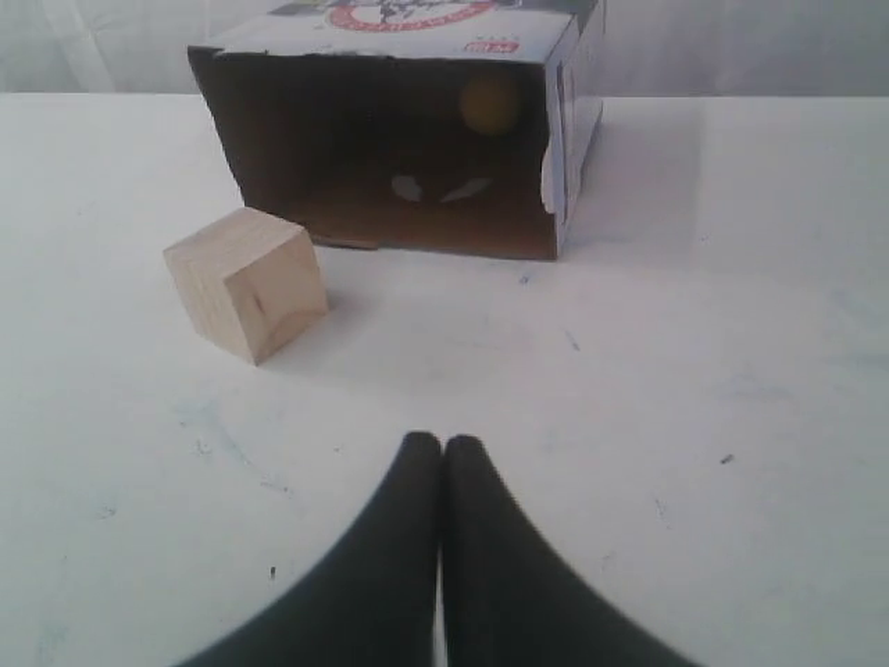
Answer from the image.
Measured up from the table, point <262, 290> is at 0.04 meters.
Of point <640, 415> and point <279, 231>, point <279, 231> is higher.
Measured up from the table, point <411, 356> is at 0.00 meters.
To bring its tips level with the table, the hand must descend 0.16 meters.
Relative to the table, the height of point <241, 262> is 0.06 meters.
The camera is 0.26 meters above the table.
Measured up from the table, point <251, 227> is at 0.06 meters.
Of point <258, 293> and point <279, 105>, point <279, 105> is higher.
